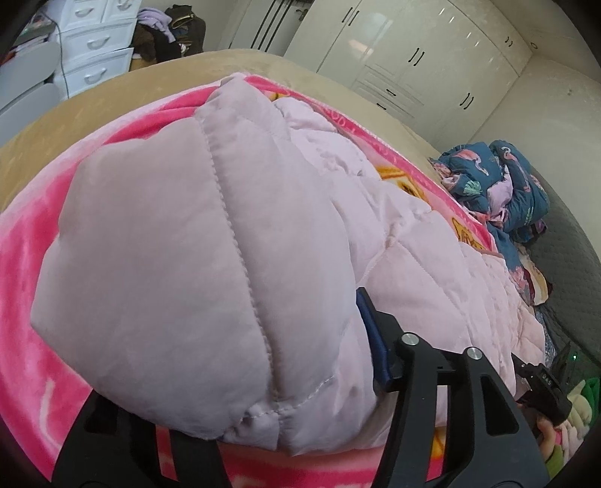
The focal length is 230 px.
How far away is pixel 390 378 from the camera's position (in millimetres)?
61

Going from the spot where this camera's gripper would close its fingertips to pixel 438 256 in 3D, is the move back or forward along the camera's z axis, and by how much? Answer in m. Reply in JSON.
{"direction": "forward", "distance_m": 0.023}

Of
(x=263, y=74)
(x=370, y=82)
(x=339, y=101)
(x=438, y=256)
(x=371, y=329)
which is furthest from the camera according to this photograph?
(x=370, y=82)

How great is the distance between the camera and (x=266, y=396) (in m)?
0.053

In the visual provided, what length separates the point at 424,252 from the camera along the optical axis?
5.81 inches

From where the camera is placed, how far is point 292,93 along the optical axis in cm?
55.0

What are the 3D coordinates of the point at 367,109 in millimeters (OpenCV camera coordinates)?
(370, -710, 1089)

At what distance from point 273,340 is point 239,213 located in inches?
1.37

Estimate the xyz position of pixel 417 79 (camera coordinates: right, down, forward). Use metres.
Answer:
(1.271, -1.727, 1.820)

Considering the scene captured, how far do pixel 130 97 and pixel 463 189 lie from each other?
43.30 inches

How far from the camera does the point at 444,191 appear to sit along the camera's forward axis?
71.6cm

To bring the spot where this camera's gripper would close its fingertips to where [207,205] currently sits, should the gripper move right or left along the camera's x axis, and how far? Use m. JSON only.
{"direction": "left", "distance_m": 0.024}

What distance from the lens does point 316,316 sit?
0.203ft

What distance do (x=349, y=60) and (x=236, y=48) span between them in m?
1.600

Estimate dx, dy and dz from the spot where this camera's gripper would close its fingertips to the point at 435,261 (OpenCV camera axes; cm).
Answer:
(9.9, -1.8, 1.7)

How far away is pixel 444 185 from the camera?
2.725 ft

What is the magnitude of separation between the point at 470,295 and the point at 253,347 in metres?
0.188

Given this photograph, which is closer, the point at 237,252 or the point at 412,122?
the point at 237,252

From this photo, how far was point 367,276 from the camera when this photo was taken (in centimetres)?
12.3

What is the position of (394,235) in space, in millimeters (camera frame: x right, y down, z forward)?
(64, -2, 149)

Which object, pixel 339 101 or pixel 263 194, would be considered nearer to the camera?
pixel 263 194

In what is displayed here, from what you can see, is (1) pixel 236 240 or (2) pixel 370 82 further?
(2) pixel 370 82

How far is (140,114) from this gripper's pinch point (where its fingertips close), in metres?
0.345

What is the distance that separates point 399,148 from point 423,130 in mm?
1985

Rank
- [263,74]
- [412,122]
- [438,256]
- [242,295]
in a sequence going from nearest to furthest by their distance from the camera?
1. [242,295]
2. [438,256]
3. [263,74]
4. [412,122]

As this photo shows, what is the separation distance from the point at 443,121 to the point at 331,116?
2483 millimetres

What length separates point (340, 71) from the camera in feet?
6.378
